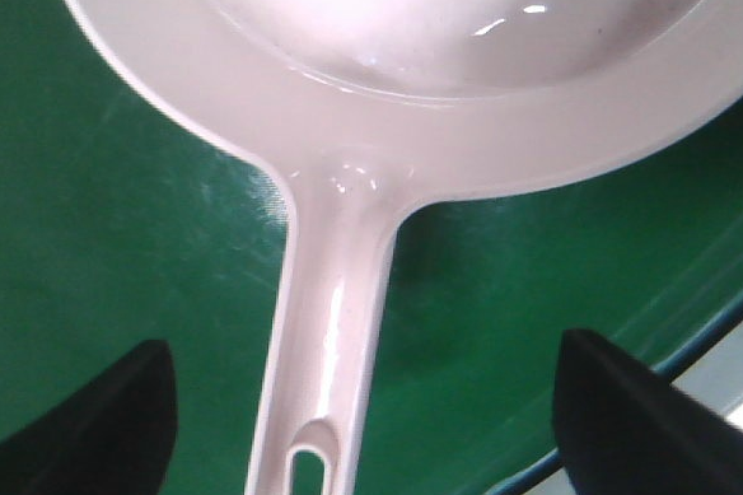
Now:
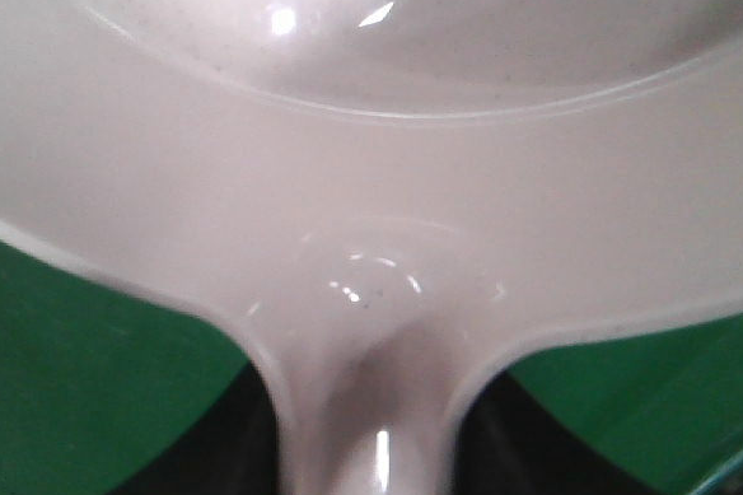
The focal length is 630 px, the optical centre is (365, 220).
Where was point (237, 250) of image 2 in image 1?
[291, 142]
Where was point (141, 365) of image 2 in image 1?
[213, 261]
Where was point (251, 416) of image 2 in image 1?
on the gripper
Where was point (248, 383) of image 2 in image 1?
on the gripper
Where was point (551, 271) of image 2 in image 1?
[468, 172]
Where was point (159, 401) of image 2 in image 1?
[221, 291]
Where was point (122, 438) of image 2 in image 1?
[191, 318]
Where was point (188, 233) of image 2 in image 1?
[265, 129]
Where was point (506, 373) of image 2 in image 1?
on the gripper
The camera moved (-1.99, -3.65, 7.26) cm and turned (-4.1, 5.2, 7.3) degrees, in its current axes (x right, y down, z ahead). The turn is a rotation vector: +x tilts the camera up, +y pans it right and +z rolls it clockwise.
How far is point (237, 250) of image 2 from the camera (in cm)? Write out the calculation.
Match in image 1: (291, 142)
Lens distortion: small
Without the rotation = (291, 142) rotated by (4.1, -5.2, -7.3) degrees = (219, 108)
Shift in y = 108 - 250 = -142 px
Pixels from centre = 108 - 220 = -112 px
Depth = (focal length × move down - pixels from centre × move ahead) / shift = (630 × (-3.65) - (-112) × 7.26) / (-142) = (-2299.5 - (-813.12)) / (-142) = -1486.38 / (-142) = 10.5 cm
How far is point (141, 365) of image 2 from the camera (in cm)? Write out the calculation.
Match in image 1: (213, 261)
Lens distortion: small
Without the rotation = (213, 261) rotated by (4.1, -5.2, -7.3) degrees = (155, 240)
Shift in y = 240 - 365 = -125 px
Pixels from centre = 240 - 220 = 20 px
Depth = (focal length × move down - pixels from centre × move ahead) / shift = (630 × (-3.65) - 20 × 7.26) / (-125) = (-2299.5 - 145.2) / (-125) = -2444.7 / (-125) = 19.6 cm
